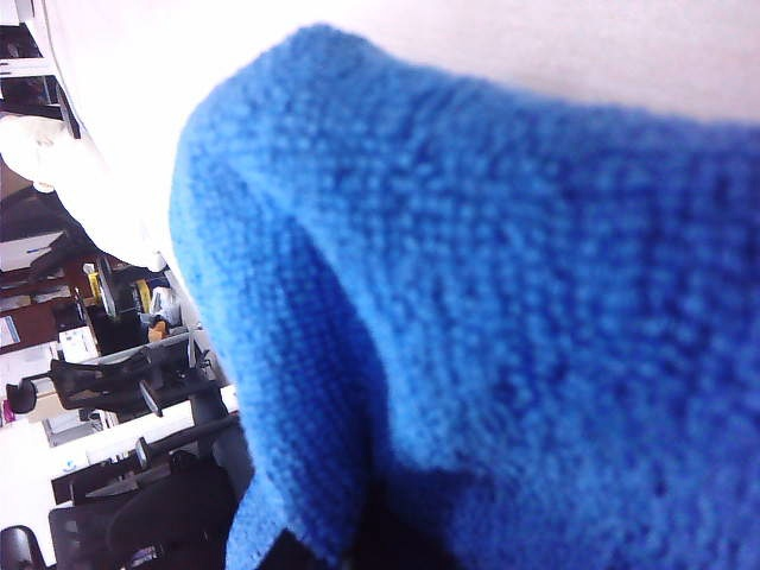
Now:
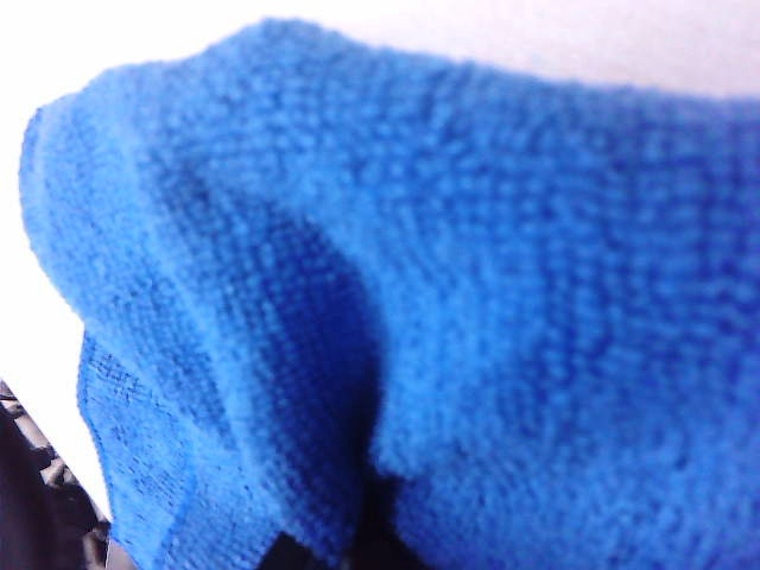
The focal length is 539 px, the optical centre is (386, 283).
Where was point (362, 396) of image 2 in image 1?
moved
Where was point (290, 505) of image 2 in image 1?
moved
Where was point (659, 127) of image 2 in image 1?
moved
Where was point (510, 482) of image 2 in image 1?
moved
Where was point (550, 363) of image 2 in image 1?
moved
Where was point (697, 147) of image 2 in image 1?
moved
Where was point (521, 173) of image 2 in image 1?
moved
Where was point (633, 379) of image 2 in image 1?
moved
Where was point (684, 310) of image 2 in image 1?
moved
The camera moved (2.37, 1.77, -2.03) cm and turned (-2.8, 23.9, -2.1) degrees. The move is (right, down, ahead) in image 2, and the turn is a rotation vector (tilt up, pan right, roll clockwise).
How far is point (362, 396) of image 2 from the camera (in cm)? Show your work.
Match in image 1: it moved, so can't triangulate
Depth by eye ≈ 8.2 cm
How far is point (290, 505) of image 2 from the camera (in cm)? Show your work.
Match in image 1: it moved, so can't triangulate
Depth by eye ≈ 8.4 cm
